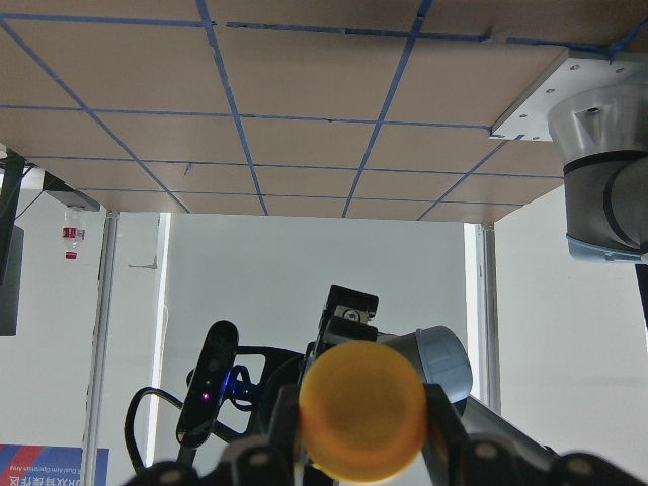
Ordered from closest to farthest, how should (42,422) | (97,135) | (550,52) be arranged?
(550,52), (97,135), (42,422)

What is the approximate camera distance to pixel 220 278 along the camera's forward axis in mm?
2529

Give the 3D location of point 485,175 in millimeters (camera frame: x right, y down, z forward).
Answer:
(354, -146, 1067)

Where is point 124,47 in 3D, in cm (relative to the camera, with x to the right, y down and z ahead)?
(-25.8, -24.2, 58.5)

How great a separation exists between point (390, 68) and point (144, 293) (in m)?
2.234

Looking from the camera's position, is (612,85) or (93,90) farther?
(93,90)

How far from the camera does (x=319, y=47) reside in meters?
0.582

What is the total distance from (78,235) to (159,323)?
1164mm

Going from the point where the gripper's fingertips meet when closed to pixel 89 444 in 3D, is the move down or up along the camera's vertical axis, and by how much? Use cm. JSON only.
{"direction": "down", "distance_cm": 51.0}

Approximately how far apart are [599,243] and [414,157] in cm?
42.1

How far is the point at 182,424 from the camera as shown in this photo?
0.320 m

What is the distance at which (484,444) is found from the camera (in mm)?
114

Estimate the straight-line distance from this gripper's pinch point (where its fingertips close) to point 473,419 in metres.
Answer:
0.448

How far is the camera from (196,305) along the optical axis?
2513mm

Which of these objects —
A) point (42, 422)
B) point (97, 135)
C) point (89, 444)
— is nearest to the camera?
point (97, 135)

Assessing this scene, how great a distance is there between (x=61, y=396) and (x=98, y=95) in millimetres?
2247

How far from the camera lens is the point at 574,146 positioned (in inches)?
26.58

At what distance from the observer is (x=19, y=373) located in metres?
2.417

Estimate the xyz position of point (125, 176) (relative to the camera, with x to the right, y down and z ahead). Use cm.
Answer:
(-48.5, -15.0, 110.8)

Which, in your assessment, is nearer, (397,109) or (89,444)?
(397,109)

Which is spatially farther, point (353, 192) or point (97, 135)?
point (353, 192)

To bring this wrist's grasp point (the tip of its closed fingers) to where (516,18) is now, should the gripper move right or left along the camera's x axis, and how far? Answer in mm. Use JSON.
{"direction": "right", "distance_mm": 198}

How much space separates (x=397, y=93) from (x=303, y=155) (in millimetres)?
305

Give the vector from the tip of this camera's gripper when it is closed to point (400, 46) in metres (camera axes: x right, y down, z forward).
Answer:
(0.076, -0.299, 0.418)

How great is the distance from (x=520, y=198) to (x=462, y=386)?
3.088 feet

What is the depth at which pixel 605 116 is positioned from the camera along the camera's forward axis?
0.641m

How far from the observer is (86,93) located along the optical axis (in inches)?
27.87
